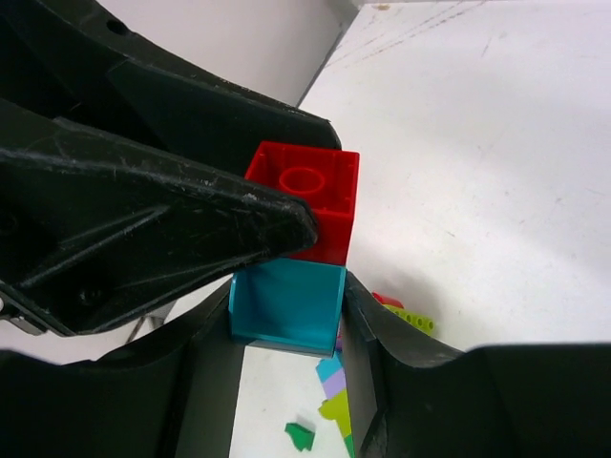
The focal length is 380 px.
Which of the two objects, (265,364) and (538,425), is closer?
(538,425)

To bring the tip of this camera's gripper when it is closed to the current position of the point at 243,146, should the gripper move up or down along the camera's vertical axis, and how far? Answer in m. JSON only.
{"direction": "up", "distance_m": 0.048}

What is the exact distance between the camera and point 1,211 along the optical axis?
94 mm

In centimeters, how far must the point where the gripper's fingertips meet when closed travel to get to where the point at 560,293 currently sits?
26.1

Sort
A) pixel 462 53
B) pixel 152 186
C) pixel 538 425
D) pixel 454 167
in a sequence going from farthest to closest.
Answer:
pixel 462 53, pixel 454 167, pixel 152 186, pixel 538 425

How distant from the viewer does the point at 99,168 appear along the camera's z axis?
0.279 feet

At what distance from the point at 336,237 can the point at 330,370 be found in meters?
0.32

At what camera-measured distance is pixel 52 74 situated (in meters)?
0.12

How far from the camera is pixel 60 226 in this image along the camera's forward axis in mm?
101

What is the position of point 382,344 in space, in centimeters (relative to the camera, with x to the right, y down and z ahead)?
(1.5, 2.3, 7.7)

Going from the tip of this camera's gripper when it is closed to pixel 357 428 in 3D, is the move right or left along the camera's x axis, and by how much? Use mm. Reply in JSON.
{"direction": "right", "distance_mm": 17}

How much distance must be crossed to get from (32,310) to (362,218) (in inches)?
15.82

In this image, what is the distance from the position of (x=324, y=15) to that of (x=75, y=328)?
73.9 centimetres

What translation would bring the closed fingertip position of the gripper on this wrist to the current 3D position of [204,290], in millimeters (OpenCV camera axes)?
(-177, 85, 522)

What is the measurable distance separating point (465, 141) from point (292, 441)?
0.38 m

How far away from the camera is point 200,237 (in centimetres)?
10.0

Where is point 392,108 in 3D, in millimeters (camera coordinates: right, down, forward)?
(115, -167, 508)

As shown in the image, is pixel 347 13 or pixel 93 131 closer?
pixel 93 131

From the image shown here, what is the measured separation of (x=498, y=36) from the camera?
1.411 ft

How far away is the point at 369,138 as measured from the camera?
0.52 m

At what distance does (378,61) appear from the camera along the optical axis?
0.56m

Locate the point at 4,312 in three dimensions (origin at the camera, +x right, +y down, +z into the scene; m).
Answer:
(-0.089, 0.024, 0.109)

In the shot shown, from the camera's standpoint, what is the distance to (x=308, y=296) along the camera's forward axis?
11.4 centimetres

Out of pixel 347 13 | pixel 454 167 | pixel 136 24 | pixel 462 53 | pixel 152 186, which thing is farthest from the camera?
pixel 347 13

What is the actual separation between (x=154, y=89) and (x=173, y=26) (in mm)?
564

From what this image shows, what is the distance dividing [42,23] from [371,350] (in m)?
0.13
